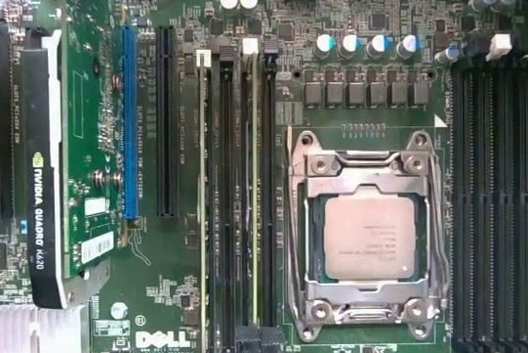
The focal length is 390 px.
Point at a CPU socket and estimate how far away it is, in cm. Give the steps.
Pixel: (368, 263)
Edge pixels: (367, 152), (367, 323)
Apparent size = 323 − 152 = 171 px
Physical size ≈ 8.2 cm
Depth = focal length × physical size / apparent size = 390 × 8.2 / 171 = 18.7 cm
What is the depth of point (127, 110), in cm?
18.0
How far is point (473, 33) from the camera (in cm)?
18.9
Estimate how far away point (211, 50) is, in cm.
18.3
